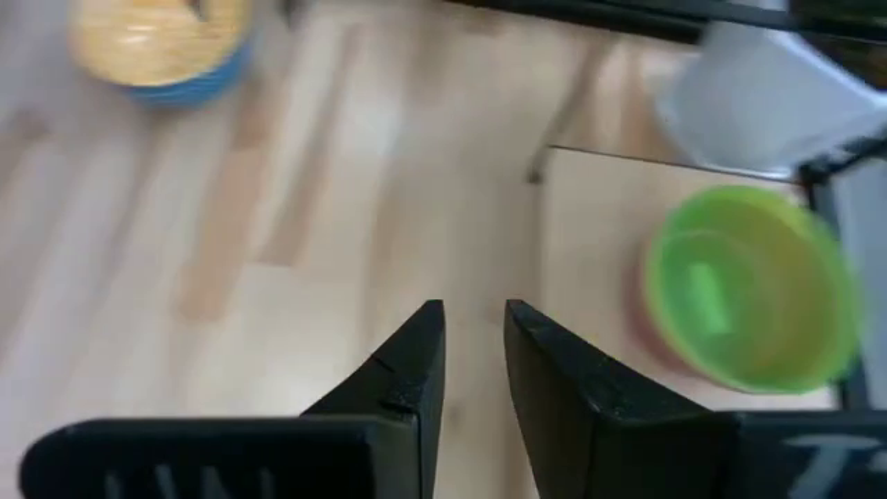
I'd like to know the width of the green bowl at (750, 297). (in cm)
Best guess: 11.3 centimetres.
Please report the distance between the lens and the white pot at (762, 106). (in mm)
Somewhere near 299 millimetres.
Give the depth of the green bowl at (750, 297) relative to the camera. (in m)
Maybe 0.272 metres.
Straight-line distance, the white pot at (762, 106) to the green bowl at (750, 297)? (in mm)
Roughly 131 millimetres.
